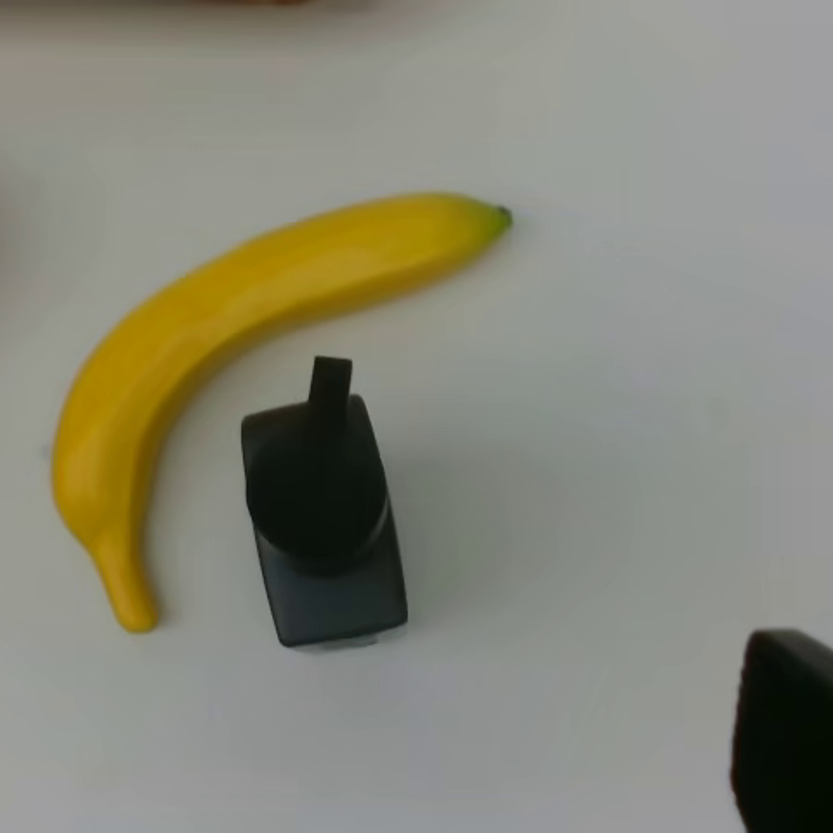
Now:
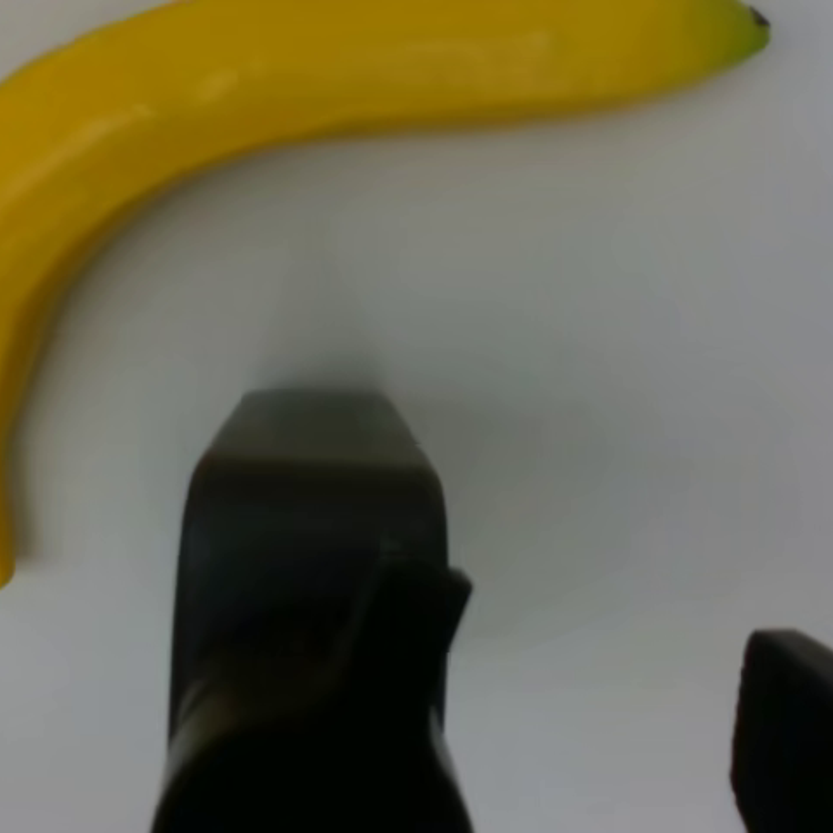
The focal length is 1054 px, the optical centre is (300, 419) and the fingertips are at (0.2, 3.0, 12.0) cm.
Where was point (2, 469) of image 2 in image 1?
[140, 553]
